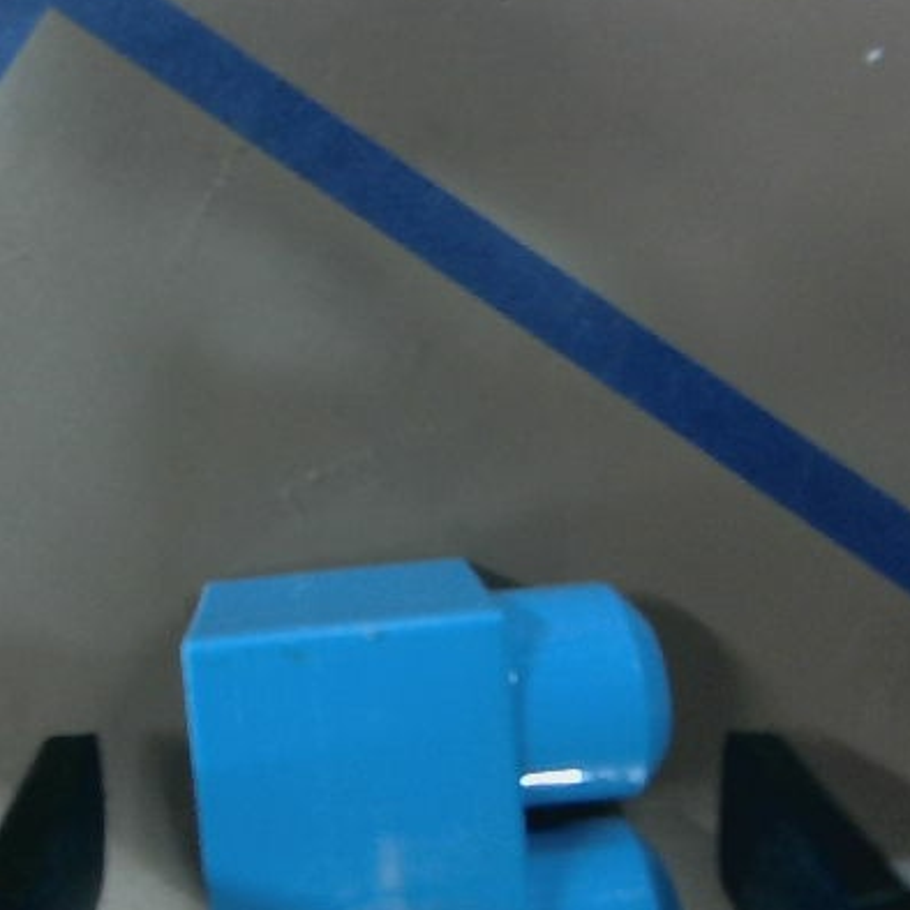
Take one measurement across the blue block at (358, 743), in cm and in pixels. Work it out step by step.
True size ~ 5.7 cm
Opposite edges: (192, 743), (666, 743)
Apparent size = 666 - 192 = 474 px
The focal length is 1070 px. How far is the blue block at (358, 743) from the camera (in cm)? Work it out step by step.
Depth = focal length * true size / apparent size = 1070 * 5.7 / 474 = 12.9 cm
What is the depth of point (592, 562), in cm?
15.4
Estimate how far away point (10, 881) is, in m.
0.11
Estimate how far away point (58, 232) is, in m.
0.15
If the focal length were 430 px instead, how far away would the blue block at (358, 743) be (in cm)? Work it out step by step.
Depth = focal length * true size / apparent size = 430 * 5.7 / 474 = 5.2 cm
